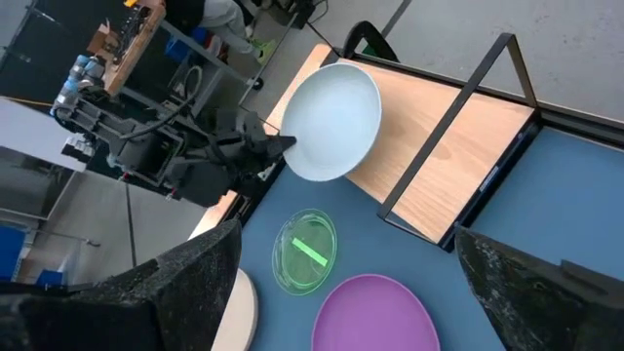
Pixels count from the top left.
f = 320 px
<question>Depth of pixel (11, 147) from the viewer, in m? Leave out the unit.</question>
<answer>3.90</answer>
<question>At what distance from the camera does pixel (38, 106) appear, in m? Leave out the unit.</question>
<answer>3.78</answer>
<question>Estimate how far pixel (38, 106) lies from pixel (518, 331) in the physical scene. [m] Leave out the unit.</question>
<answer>5.09</answer>
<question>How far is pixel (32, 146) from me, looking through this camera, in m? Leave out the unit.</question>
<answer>3.98</answer>
